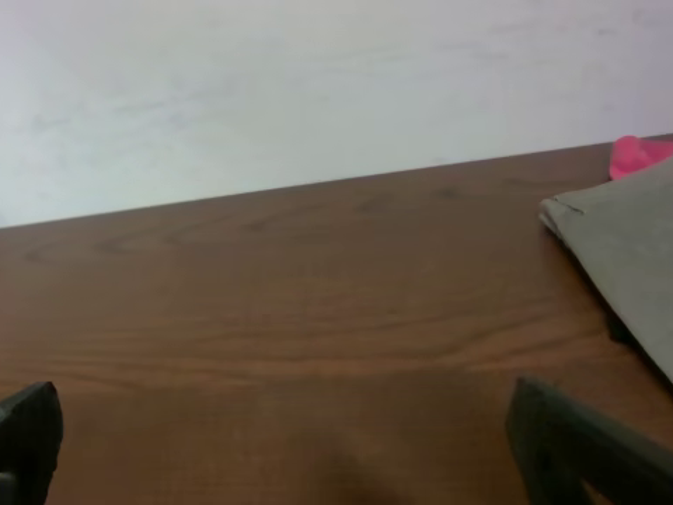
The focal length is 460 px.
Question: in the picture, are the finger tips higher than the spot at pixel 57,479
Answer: Yes.

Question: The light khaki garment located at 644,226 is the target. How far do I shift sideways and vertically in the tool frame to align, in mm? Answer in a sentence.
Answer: Move the gripper 272 mm to the right and 53 mm down.

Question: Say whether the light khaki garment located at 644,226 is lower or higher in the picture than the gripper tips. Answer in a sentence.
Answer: In the picture, the light khaki garment located at 644,226 appears higher than the gripper tips.

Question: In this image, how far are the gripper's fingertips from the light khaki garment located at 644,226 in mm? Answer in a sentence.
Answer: Distance from the claw tips to the light khaki garment located at 644,226 is estimated at 371 mm.

